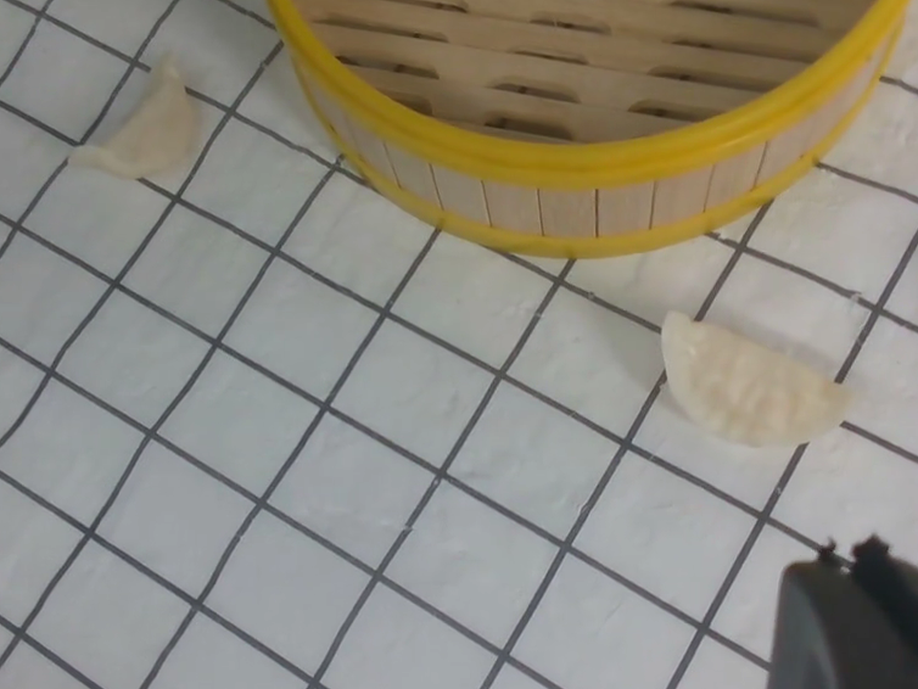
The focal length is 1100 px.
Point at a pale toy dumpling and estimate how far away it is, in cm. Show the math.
Pixel: (751, 395)
Edges: (664, 357), (829, 429)
Size in the image = √((829 - 664)² + (429 - 357)²) = 180 px
Actual size ≈ 5.4 cm
Depth = focal length × actual size / size in the image = 1100 × 5.4 / 180 = 33.0 cm
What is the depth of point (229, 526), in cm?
37.9
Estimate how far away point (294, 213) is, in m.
0.41
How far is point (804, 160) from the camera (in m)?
0.37
